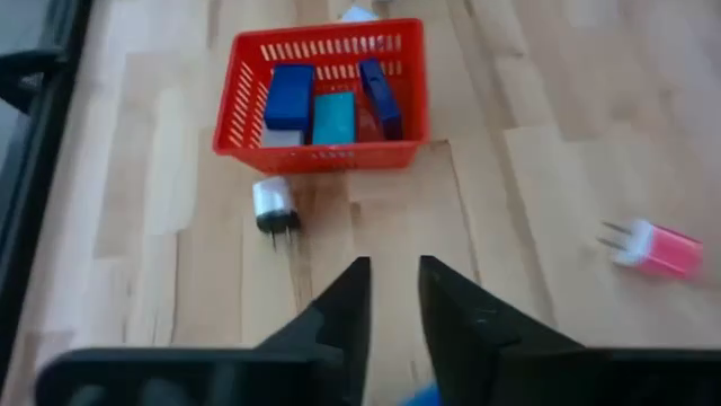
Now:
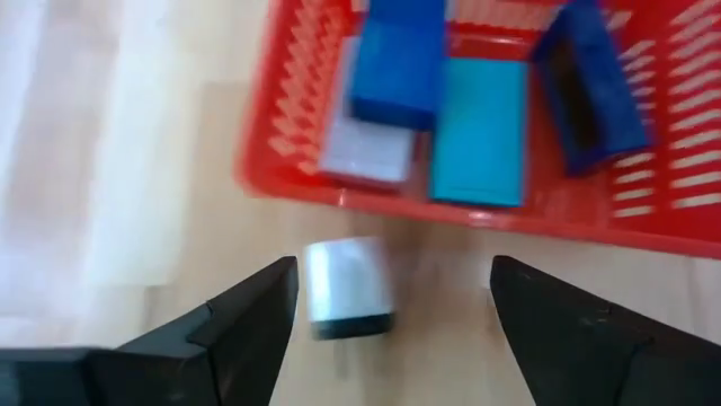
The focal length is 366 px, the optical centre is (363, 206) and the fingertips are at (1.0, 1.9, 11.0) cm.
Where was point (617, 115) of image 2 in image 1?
[386, 104]
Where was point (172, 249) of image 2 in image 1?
[188, 211]
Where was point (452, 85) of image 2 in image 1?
[318, 105]
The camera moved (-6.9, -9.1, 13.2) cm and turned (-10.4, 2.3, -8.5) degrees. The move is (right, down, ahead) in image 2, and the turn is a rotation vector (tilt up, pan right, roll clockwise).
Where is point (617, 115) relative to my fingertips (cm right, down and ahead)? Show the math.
Same point in image 1: (386, 104)
Lens distortion: small
Without the rotation = (386, 104) rotated by (10.4, -2.3, 8.5) degrees = (393, 32)
Shift in x = 393 - 617 = -224 px
Pixels from centre = 393 - 363 = 30 px
Depth = (focal length * move right - pixels from centre * move ahead) / shift = (366 * (-6.9) - 30 * 13.2) / (-224) = (-2525.4 - 396) / (-224) = -2921.4 / (-224) = 13.0 cm
Right of the camera = (x - centre x) * depth / focal length = (617 - 363) * 13.0 / 366 = 9.0 cm
Down from the camera = (y - centre y) * depth / focal length = (115 - 206) * 13.0 / 366 = -3.2 cm
Offset = (right, down, depth) - fingertips = (9.0, -3.2, 13.0) - (1.0, 1.9, 11.0) = (8.0, -5.1, 2.0) cm
Would closing now pinch that exact spot? no
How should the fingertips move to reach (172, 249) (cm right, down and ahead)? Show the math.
Same point in image 1: (188, 211)
Lens distortion: small
Without the rotation = (188, 211) rotated by (10.4, -2.3, 8.5) degrees = (172, 115)
Shift in y = 115 - 249 = -134 px
Pixels from centre = 115 - 206 = -91 px
Depth = (focal length * move down - pixels from centre * move ahead) / shift = (366 * (-9.1) - (-91) * 13.2) / (-134) = (-3330.6 - (-1201.2)) / (-134) = -2129.4 / (-134) = 15.9 cm
Right of the camera = (x - centre x) * depth / focal length = (172 - 363) * 15.9 / 366 = -8.3 cm
Down from the camera = (y - centre y) * depth / focal length = (249 - 206) * 15.9 / 366 = 1.9 cm
Offset = (right, down, depth) - fingertips = (-8.3, 1.9, 15.9) - (1.0, 1.9, 11.0) = (-9.3, 0.0, 4.9) cm
Would closing now pinch that exact spot? no
